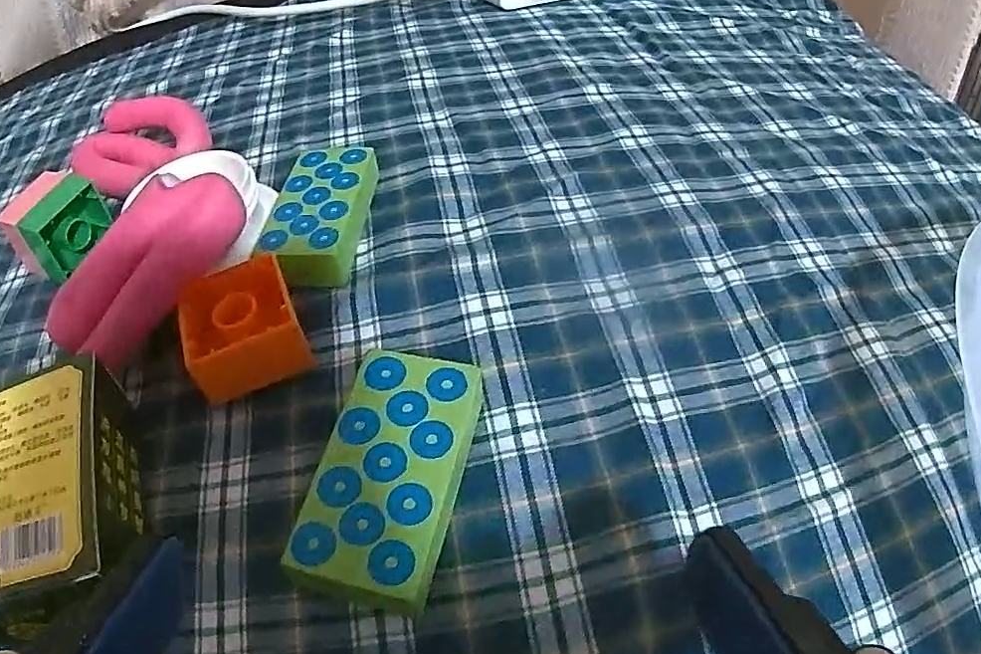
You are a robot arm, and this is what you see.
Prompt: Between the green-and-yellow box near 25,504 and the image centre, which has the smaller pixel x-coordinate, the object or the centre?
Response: the object

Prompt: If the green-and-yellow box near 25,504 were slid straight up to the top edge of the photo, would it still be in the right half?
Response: no

